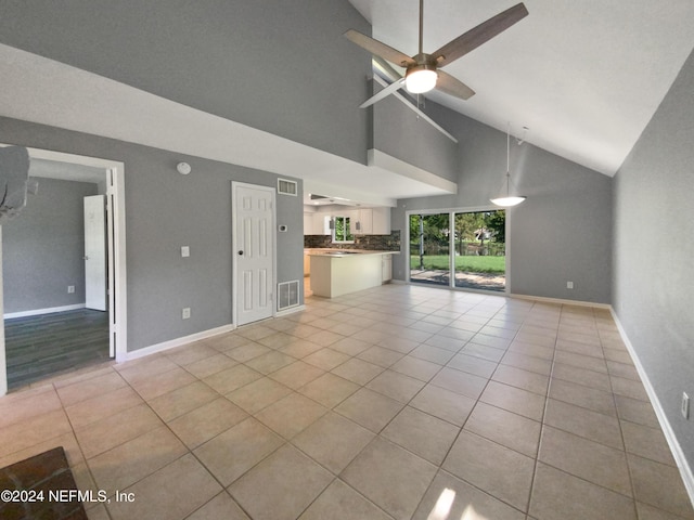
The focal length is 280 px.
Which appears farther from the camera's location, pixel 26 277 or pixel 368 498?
pixel 26 277

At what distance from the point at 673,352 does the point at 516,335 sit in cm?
199

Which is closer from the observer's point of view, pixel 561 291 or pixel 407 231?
pixel 561 291

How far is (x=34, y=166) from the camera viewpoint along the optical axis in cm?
405

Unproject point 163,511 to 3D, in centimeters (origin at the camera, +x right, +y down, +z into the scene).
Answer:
(-88, 121, 136)

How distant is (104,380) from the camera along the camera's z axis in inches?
103

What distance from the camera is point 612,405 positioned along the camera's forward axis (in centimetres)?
223

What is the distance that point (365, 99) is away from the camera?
13.3 ft

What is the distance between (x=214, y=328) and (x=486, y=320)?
406 centimetres

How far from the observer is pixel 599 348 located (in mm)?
3371

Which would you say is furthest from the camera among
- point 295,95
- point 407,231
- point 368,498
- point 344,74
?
point 407,231

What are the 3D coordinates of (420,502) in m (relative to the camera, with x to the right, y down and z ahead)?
(0.36, 1.20, 1.41)

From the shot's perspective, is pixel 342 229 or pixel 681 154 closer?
pixel 681 154

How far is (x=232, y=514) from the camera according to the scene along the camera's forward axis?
1.36 meters

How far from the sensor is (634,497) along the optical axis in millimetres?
1436

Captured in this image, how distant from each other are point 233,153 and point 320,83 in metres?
1.34

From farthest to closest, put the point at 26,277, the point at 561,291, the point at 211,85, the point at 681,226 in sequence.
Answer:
the point at 561,291 > the point at 26,277 > the point at 211,85 > the point at 681,226

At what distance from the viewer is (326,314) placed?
478cm

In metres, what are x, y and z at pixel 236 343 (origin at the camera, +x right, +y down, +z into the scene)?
(-1.36, 1.04, 3.50)

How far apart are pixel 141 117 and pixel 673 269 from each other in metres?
4.21

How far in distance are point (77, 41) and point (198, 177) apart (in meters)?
1.85

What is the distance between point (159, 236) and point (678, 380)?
459 cm

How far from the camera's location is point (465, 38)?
1.92 m
